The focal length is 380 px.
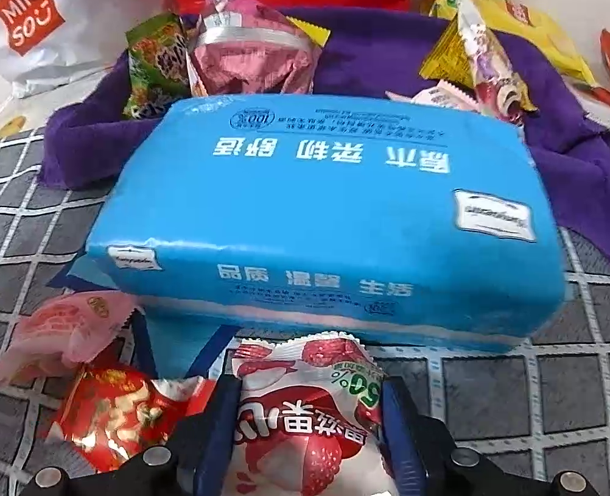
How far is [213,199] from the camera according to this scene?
0.112 m

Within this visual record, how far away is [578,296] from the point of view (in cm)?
14.6

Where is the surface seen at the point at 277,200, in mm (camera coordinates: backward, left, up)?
(-110, 8, 14)

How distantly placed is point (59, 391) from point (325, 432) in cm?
12.1

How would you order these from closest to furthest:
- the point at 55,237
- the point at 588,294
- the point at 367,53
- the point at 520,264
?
the point at 520,264
the point at 588,294
the point at 55,237
the point at 367,53

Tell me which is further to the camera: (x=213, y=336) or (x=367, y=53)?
(x=367, y=53)

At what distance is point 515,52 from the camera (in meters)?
0.262

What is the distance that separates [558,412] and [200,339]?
0.496 feet

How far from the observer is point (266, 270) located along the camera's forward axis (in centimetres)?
10.4

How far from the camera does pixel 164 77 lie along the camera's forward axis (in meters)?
0.195

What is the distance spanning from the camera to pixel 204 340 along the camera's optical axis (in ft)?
0.478

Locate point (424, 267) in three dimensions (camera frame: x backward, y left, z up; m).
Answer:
(-0.097, -0.032, -0.005)

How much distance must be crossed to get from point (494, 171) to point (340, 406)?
9.0 cm

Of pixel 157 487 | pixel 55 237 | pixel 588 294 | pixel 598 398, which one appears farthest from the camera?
pixel 55 237

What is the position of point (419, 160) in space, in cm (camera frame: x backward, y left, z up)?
(-11.5, -3.7, 2.9)

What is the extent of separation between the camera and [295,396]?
9.9cm

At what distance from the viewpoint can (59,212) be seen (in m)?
0.200

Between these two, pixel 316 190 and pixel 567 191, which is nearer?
pixel 316 190

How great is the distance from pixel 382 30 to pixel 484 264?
0.921ft

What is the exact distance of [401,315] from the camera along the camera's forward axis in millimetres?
114

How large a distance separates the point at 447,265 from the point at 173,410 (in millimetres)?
98

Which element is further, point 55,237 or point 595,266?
point 55,237

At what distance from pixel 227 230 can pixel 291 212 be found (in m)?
0.019
